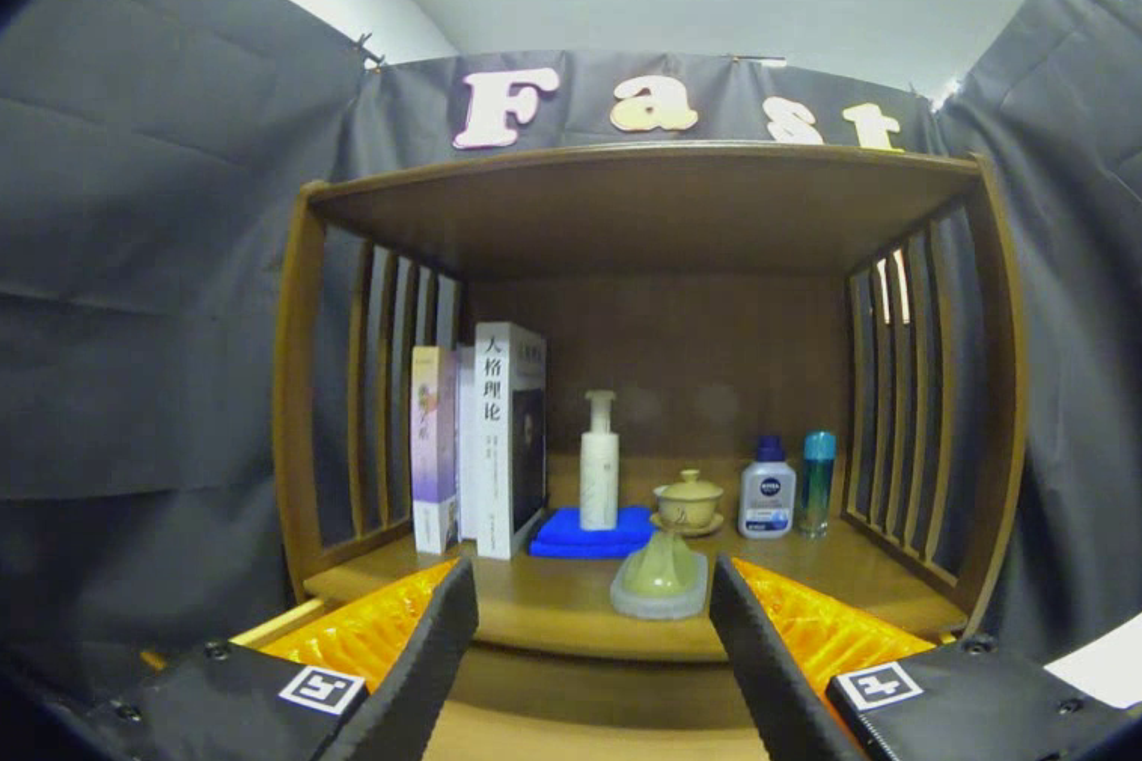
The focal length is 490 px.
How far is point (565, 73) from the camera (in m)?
1.243
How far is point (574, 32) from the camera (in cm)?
204.3
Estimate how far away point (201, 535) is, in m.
0.595
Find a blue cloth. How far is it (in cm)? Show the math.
Pixel: (559, 541)
Opposite edges: (537, 531), (651, 531)
Apparent size = 651 - 537 = 114 px
Physical size ≈ 11.6 cm
Distance from the camera = focal length · physical size / apparent size = 490 · 11.6 / 114 = 49.9 cm
